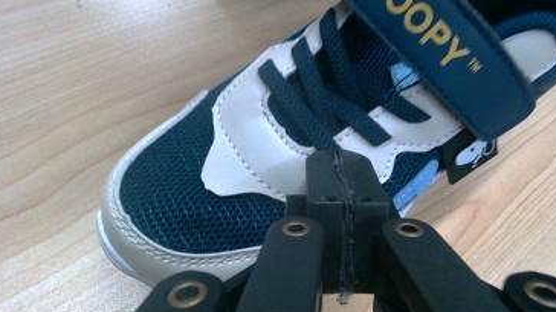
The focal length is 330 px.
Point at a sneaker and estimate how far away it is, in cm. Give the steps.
Pixel: (407, 78)
Endpoints: (303, 31), (408, 205)
Size in the image = sqrt((408 - 303)^2 + (205 - 31)^2) = 203 px
Real size: about 7.0 cm
Depth = focal length * real size / size in the image = 330 * 7.0 / 203 = 11.4 cm
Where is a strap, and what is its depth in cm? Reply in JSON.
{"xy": [440, 34], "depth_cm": 8.9}
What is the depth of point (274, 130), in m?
0.11
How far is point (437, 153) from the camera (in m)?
0.11
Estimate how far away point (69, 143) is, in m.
0.15
